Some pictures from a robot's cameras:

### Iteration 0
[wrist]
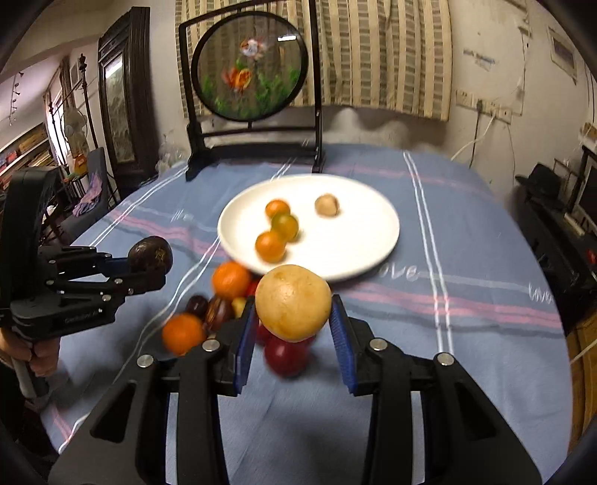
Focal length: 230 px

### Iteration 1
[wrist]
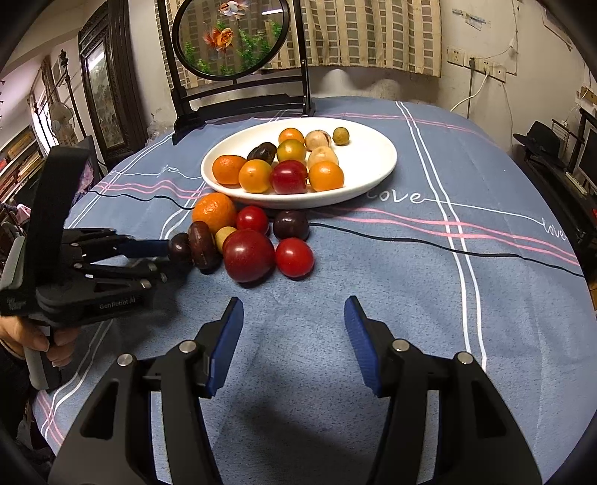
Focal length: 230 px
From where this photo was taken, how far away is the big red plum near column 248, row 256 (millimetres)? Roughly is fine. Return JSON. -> {"result_mm": 162}
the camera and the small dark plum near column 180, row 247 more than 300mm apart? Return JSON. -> {"result": false}
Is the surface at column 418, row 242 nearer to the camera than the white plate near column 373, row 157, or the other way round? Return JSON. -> {"result": "surface at column 418, row 242"}
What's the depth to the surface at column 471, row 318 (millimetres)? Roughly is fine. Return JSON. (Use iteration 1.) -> {"result_mm": 126}
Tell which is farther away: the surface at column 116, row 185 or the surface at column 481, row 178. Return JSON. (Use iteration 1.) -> {"result": "surface at column 116, row 185"}
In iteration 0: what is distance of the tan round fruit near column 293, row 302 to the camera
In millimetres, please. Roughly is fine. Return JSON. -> {"result_mm": 100}
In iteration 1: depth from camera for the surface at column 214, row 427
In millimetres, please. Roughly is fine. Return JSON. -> {"result_mm": 99}
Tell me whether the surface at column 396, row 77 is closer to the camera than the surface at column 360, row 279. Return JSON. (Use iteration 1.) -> {"result": false}
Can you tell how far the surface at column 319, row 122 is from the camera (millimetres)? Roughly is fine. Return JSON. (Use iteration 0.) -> {"result_mm": 457}
